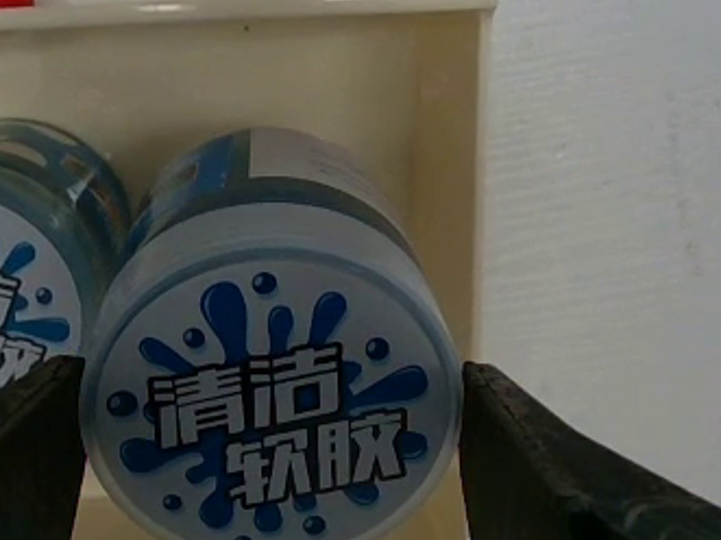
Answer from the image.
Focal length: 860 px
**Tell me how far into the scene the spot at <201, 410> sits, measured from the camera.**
13.7 cm.

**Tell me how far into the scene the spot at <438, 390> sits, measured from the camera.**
14.1 cm.

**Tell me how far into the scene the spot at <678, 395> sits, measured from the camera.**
30.6 cm.

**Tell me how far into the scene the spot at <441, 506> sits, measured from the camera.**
26.1 cm.

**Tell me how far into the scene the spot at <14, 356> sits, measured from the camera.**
19.2 cm.

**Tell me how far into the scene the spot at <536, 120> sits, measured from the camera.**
26.4 cm.

